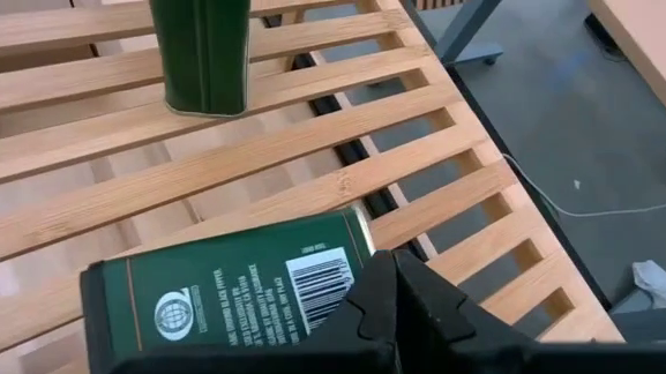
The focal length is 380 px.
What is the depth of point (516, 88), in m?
1.740
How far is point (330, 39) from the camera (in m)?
0.198
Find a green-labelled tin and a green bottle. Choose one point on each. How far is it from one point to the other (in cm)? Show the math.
Green-labelled tin: at (241, 289), depth ≈ 9.9 cm
Green bottle: at (200, 24), depth ≈ 12.3 cm
Difference across the image ≈ 8.4 cm
Depth difference = 12.3 − 9.9 = 2.4 cm
Distance = √(difference across the image² + depth difference²) = √(8.4² + 2.4²) = 8.7 cm
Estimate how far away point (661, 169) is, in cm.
190.4
